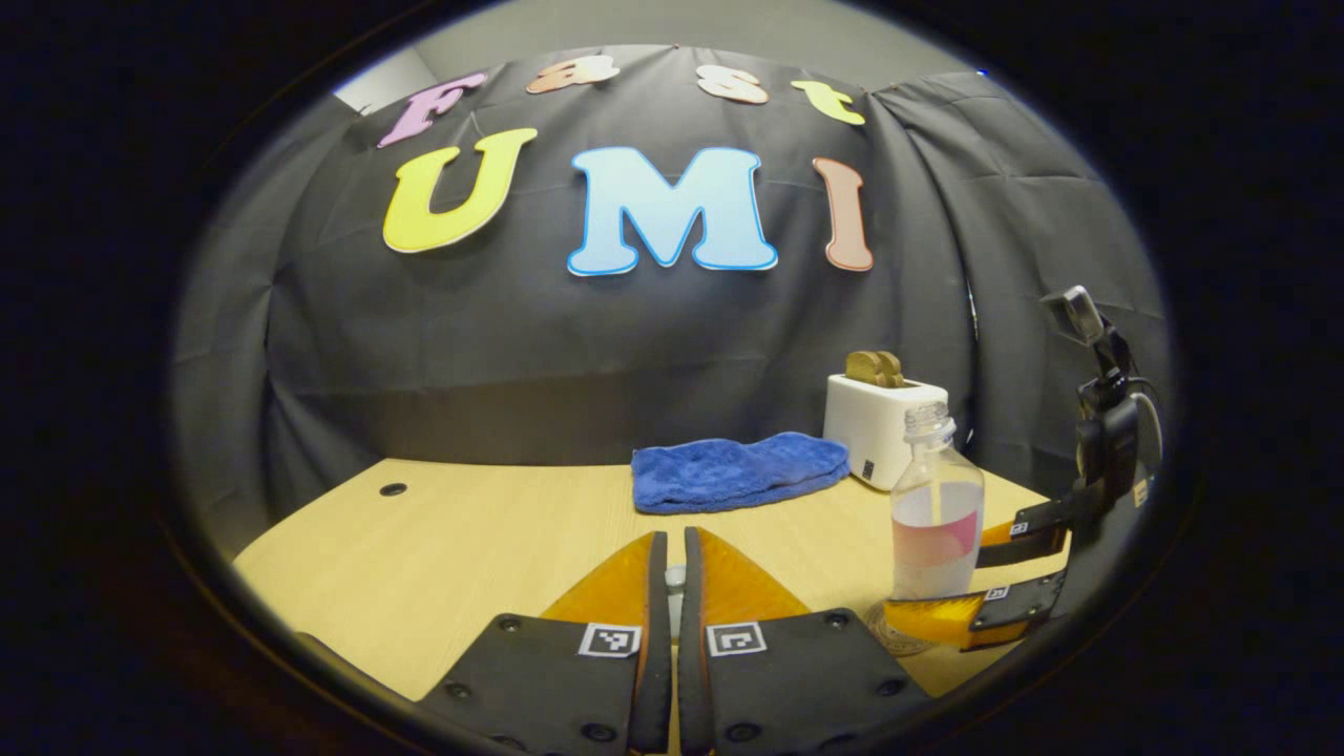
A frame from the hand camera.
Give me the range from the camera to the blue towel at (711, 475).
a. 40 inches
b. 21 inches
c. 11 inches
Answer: b
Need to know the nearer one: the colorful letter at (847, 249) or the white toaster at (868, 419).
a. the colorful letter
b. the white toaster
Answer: b
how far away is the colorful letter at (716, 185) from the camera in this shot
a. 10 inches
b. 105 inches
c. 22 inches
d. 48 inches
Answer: c
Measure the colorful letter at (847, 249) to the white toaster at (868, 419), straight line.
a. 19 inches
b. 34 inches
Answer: a
